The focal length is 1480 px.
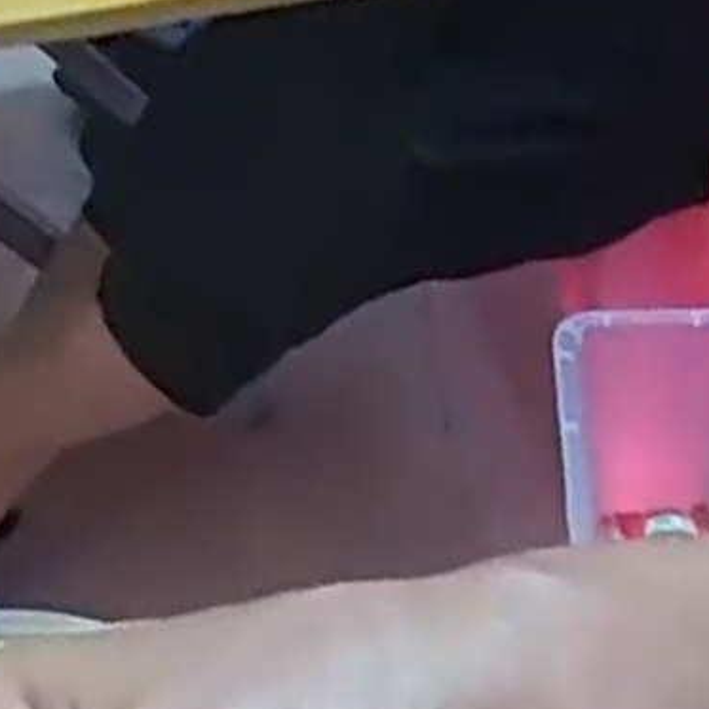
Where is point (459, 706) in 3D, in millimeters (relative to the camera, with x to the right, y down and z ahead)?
(18, 58, 251)

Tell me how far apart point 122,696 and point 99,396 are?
24.77 inches

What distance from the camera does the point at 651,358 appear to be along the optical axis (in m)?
0.74

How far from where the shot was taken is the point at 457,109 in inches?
31.58

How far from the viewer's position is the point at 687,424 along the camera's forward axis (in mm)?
773

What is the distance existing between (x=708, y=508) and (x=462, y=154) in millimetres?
237

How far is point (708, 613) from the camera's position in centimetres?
29.0

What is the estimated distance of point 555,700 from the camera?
26.3cm

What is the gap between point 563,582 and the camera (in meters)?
0.28

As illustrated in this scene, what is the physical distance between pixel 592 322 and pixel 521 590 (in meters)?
0.47

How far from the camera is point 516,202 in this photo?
81.3cm

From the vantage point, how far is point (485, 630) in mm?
261

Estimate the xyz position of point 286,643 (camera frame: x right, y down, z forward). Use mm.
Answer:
(-11, 46, 244)

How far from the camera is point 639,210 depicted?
780 mm

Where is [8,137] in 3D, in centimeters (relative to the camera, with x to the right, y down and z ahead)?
(-31.8, -20.1, 139.6)
